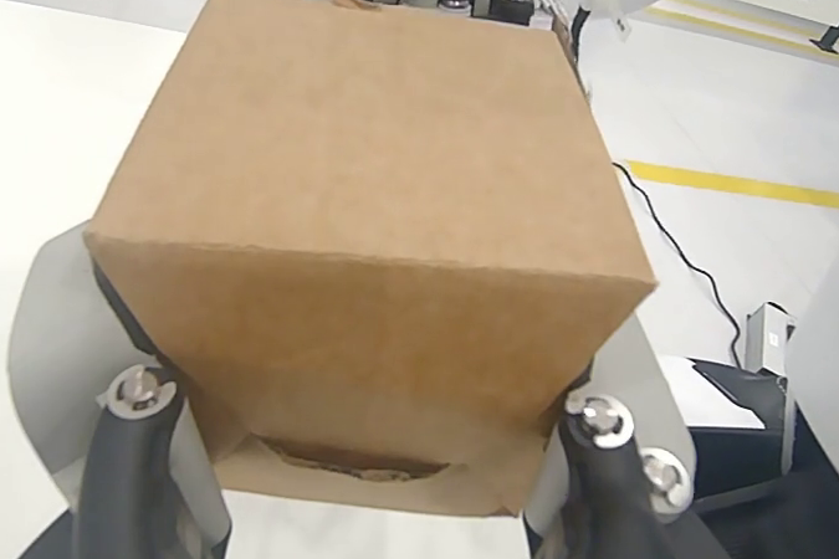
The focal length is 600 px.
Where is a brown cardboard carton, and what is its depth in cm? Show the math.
Pixel: (369, 225)
Edges: (94, 219), (648, 290)
Apparent size = √((648 - 94)² + (290 - 219)²) = 559 px
True size ≈ 7.6 cm
Distance = focal length · true size / apparent size = 600 · 7.6 / 559 = 8.2 cm
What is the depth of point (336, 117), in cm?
9.8
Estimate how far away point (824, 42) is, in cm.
335.4
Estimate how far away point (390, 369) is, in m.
0.096
